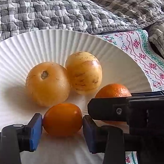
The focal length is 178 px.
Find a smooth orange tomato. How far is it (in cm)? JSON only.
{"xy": [62, 123], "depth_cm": 14.1}
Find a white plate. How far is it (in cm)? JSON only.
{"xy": [1, 67], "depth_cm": 21.7}
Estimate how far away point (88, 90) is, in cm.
19.4
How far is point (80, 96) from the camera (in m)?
0.22
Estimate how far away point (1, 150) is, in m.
0.07
